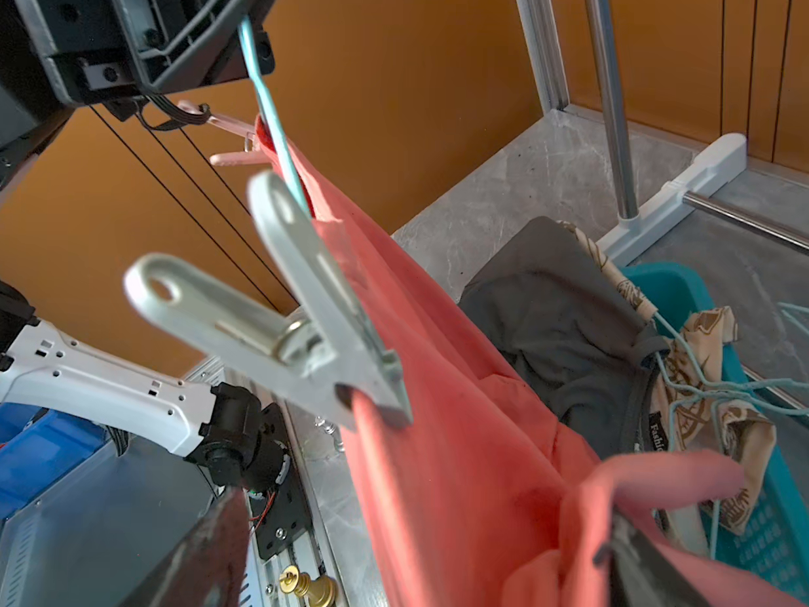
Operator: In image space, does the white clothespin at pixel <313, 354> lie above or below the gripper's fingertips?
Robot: above
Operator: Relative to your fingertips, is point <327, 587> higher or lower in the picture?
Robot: lower
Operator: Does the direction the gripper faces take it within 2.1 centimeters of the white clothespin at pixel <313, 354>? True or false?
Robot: false
